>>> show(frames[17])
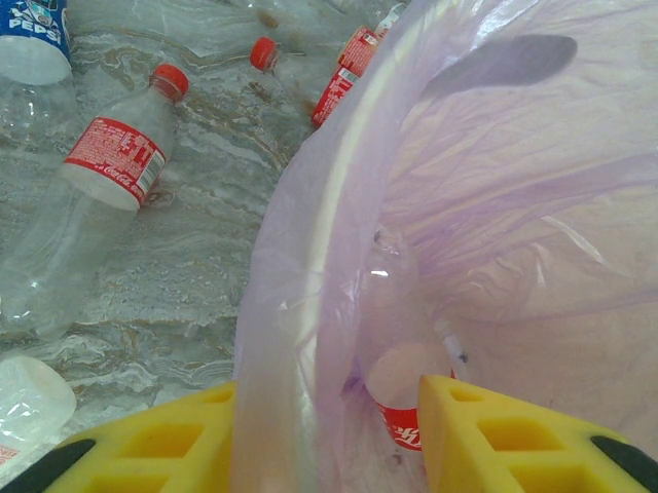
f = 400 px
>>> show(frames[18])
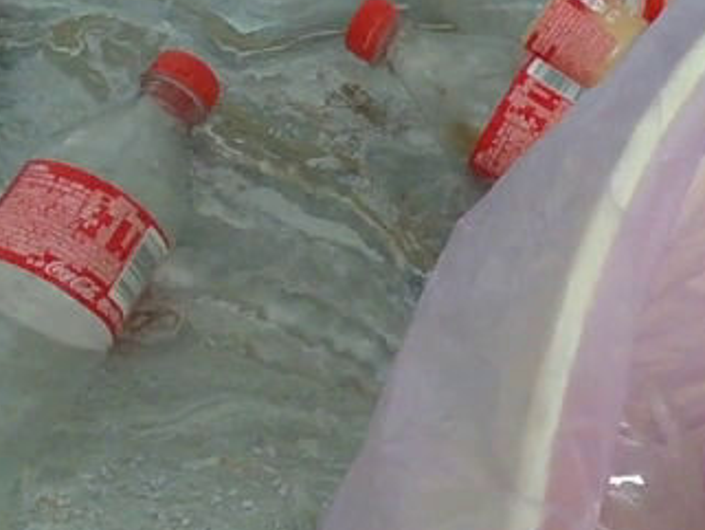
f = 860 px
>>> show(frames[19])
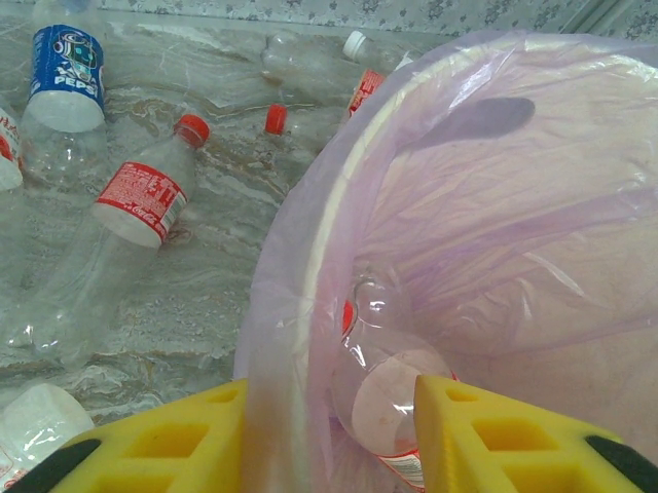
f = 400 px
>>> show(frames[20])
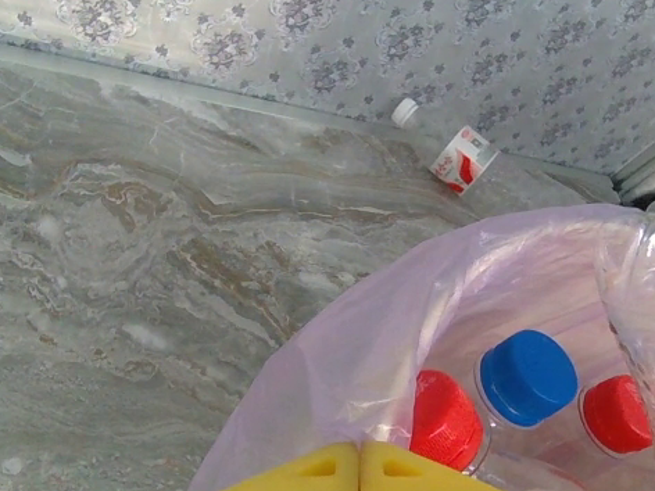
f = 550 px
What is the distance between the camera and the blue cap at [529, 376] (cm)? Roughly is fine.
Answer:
17
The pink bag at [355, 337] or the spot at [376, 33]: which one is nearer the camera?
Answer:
pink bag at [355, 337]
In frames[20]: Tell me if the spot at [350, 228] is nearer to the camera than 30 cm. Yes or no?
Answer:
No.
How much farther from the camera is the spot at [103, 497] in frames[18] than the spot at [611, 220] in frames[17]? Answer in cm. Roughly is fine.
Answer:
12
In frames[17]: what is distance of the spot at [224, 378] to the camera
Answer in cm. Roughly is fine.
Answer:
33
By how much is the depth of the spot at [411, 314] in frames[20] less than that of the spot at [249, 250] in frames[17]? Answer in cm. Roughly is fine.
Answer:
25
